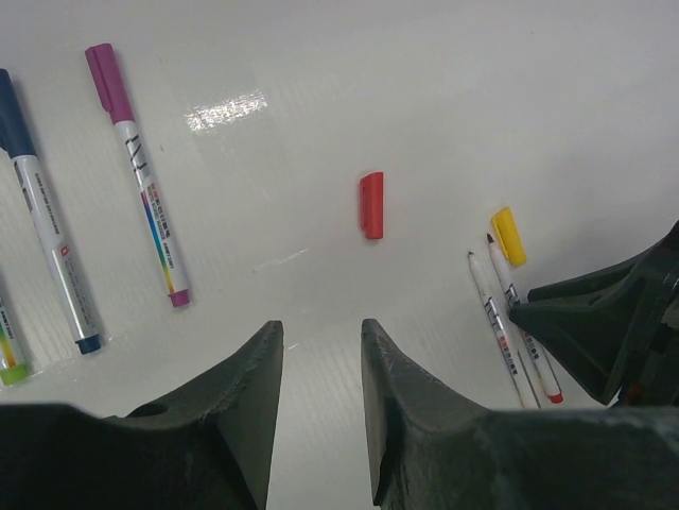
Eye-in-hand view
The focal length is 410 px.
Someone named the side of the yellow cap at pixel (503, 220) that the red cap at pixel (371, 183) is on and got it right. Which side did they name, left or right?
=> left
To put the red cap at pixel (371, 183) on the opposite side of the yellow cap at pixel (503, 220) in the camera's view, should it be moved right or left?
=> right
Which direction of camera yaw, right or left, would bring the pink cap at pixel (104, 69) closer to the middle of the image?
=> left
